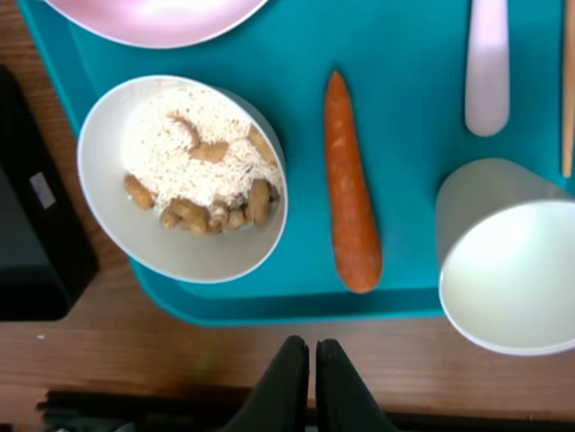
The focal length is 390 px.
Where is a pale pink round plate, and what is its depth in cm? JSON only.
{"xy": [139, 23], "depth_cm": 20.9}
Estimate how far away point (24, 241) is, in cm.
31.1
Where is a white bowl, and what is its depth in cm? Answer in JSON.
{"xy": [193, 257], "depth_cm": 24.6}
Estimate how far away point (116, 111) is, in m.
0.212
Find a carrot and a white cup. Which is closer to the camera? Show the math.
Carrot: pixel (355, 232), depth ≈ 23.0 cm
White cup: pixel (542, 262), depth ≈ 19.6 cm
Comparison: 19.6 < 23.0
Closer to the camera: white cup
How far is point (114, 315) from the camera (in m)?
0.335
